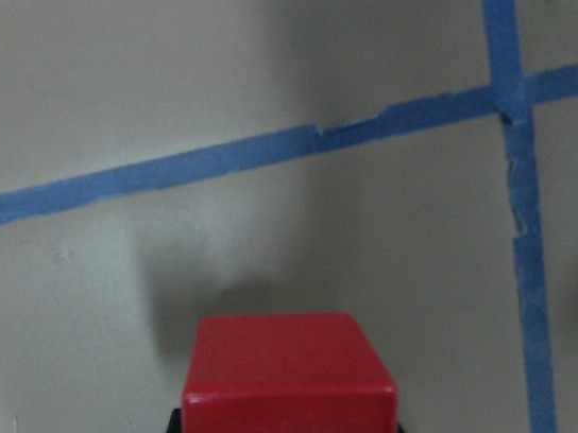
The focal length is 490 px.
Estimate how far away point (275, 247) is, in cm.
18.9
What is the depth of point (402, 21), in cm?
17.4
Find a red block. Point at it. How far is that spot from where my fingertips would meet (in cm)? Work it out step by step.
Where the fingertips would meet: at (278, 432), depth ≈ 16.0 cm
Red block: at (291, 398), depth ≈ 11.2 cm
Forward = object depth − fingertip depth = 11.2 − 16.0 = -4.8 cm
Right of the fingertips ≈ -0.1 cm
Down from the fingertips ≈ -2.5 cm
Total distance = √(forward² + right² + down²) = √((-4.8)² + (-0.1)² + (-2.5)²) = 5.4 cm
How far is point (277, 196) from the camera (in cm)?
18.5
